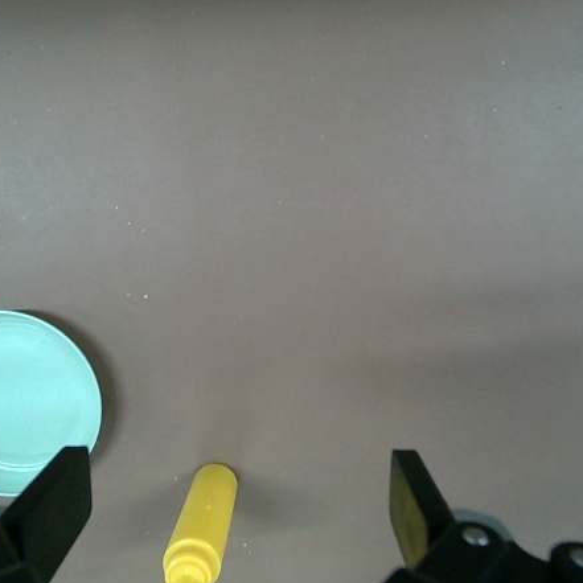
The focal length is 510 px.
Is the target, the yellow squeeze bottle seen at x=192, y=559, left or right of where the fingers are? left
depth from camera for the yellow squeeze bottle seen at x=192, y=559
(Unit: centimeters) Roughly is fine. 40 centimetres
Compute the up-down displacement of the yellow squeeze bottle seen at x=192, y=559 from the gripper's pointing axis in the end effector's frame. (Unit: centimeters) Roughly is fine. down 19 centimetres
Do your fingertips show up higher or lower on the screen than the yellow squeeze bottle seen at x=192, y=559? higher
